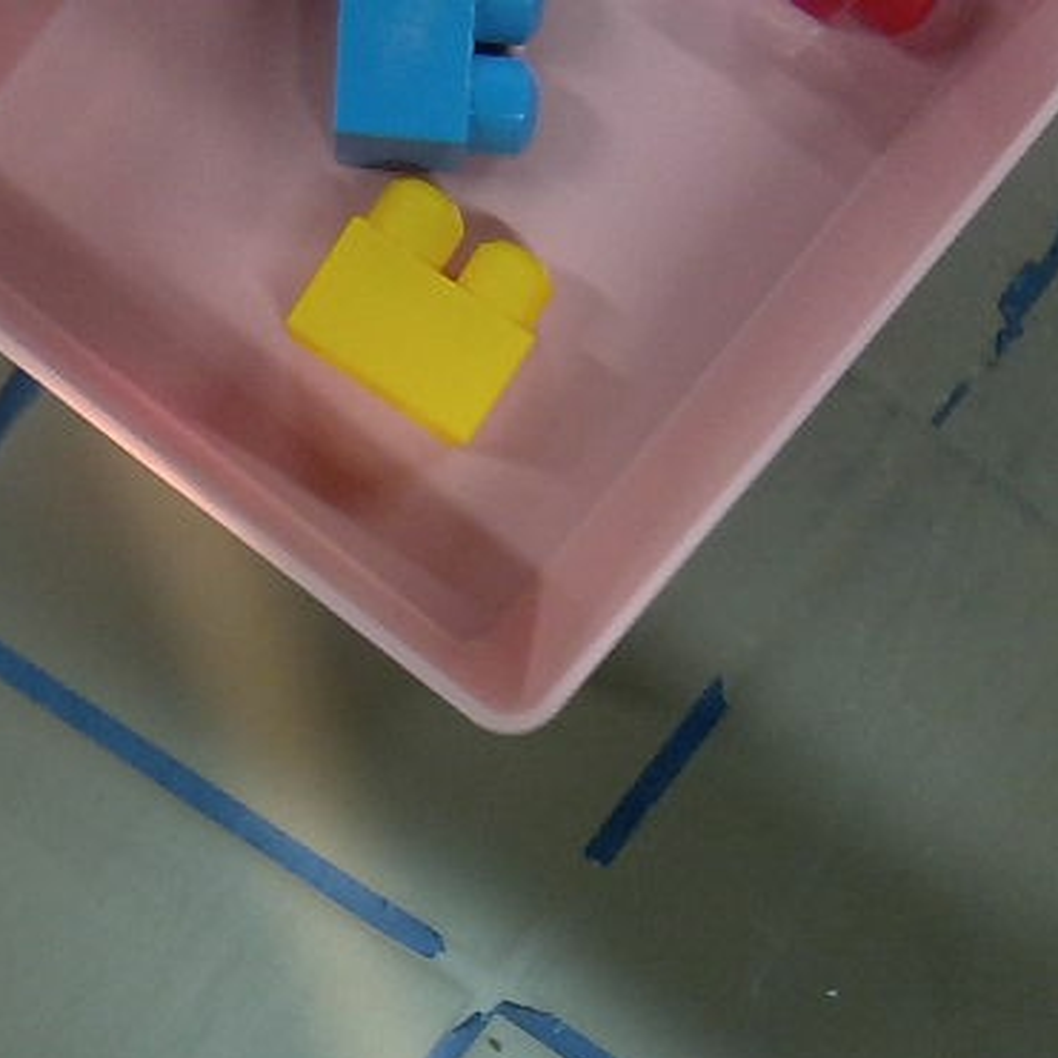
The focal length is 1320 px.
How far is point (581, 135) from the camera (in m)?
0.415
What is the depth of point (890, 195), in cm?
38.0
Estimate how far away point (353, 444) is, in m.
0.422
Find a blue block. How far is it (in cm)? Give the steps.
Position in the image: (424, 98)
Opposite edges: (338, 84), (536, 84)
Size in the image = 536 - 338 = 198 px
True size ~ 5.7 cm
Distance from the camera = focal length * true size / size in the image = 1320 * 5.7 / 198 = 38.0 cm
